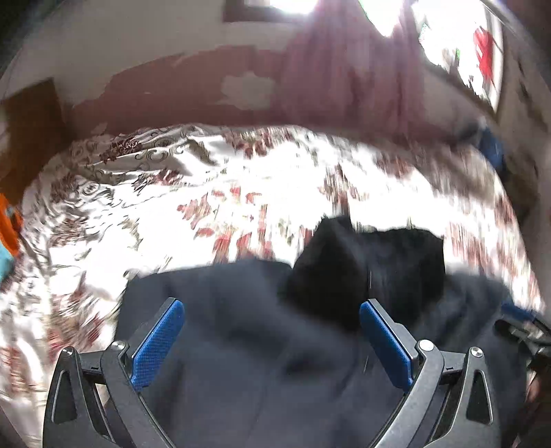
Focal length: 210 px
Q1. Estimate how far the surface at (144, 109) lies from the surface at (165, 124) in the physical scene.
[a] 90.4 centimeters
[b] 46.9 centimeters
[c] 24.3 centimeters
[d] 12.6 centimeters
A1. [d] 12.6 centimeters

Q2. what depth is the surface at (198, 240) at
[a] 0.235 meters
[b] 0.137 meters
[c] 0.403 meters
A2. [a] 0.235 meters

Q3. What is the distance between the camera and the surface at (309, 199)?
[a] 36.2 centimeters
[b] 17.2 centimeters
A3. [a] 36.2 centimeters

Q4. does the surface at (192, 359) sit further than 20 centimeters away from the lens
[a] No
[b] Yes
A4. [a] No

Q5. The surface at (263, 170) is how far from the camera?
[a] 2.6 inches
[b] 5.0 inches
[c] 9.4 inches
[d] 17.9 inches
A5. [d] 17.9 inches

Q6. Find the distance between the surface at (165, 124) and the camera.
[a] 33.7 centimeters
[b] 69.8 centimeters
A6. [b] 69.8 centimeters

